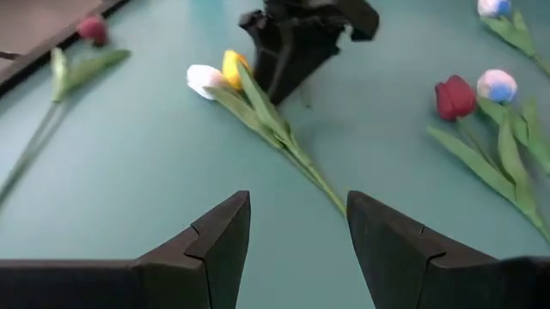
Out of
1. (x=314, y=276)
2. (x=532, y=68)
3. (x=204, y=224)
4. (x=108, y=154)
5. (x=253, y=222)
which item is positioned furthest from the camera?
(x=532, y=68)

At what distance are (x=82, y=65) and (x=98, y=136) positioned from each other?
11.7 cm

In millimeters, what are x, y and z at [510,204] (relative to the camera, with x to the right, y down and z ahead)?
(196, 40, 231)

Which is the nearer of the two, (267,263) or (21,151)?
(267,263)

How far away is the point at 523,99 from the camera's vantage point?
0.310 meters

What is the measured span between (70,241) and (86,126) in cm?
12.9

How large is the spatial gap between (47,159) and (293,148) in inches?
9.18

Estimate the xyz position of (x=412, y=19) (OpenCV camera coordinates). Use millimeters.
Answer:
(207, -209, 418)

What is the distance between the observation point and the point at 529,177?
9.79 inches

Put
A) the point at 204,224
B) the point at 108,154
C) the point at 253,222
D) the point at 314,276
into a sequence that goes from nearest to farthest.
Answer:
the point at 204,224 → the point at 314,276 → the point at 253,222 → the point at 108,154

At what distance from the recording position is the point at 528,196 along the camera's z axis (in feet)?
0.764

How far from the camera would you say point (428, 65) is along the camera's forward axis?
349 millimetres

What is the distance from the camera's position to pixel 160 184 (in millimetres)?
245

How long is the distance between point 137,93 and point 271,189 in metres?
0.202

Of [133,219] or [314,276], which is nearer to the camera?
[314,276]

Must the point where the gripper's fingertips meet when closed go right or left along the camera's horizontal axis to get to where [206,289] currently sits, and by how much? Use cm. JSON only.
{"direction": "left", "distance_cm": 2.4}

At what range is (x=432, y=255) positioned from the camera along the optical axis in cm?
6.1

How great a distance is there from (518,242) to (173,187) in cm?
28.1

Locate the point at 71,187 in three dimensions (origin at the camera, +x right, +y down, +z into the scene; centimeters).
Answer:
(-18.0, 2.7, 24.2)

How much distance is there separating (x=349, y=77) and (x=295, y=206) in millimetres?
186

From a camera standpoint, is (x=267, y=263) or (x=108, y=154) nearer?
(x=267, y=263)

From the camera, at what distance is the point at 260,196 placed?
9.34 inches

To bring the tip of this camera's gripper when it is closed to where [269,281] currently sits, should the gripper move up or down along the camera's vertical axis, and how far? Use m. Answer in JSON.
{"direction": "down", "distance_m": 0.069}

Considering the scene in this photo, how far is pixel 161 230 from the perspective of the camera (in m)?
0.219

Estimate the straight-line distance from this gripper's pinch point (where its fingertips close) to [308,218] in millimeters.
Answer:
121

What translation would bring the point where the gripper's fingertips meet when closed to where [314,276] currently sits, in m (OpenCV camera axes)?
(0.017, 0.067, 0.088)

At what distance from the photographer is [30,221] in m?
0.223
